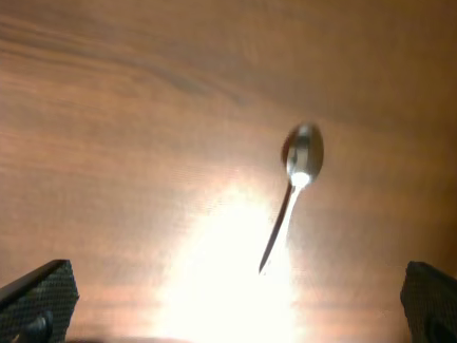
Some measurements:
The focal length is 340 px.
Tell me whether the spoon at <303, 159> is left or right of the end effector.
1) right 2) left

1

